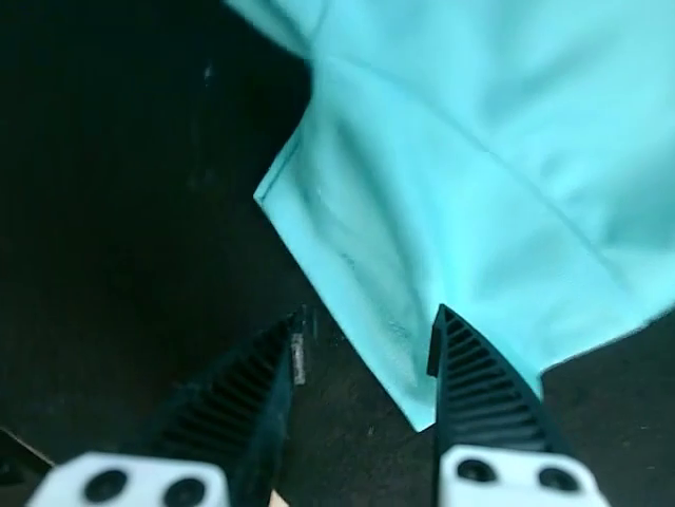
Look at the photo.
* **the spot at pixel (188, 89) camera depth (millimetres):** 153
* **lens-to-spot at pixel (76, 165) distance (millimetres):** 160
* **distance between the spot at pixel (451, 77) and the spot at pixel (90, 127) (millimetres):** 118
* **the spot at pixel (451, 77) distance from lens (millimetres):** 151
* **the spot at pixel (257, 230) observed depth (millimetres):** 168
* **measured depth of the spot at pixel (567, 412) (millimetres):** 194
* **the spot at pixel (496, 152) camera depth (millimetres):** 160
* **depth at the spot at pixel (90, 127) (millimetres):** 156
